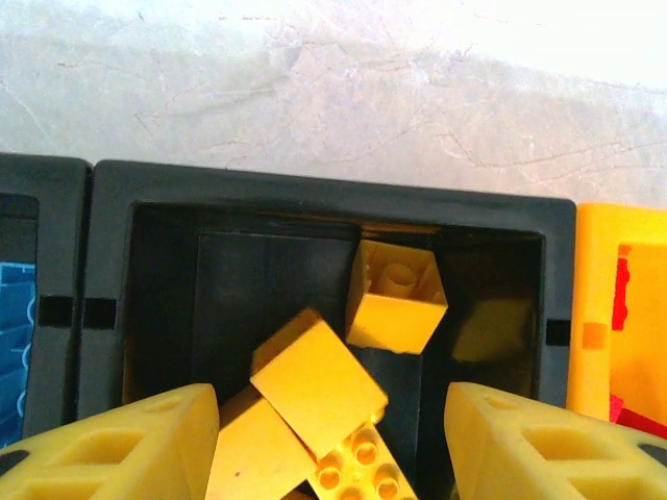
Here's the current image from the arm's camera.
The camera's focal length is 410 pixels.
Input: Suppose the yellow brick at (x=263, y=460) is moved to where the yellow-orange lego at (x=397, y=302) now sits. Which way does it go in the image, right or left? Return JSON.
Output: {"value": "right"}
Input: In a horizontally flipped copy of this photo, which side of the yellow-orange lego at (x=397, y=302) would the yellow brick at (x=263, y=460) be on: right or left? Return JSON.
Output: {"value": "right"}
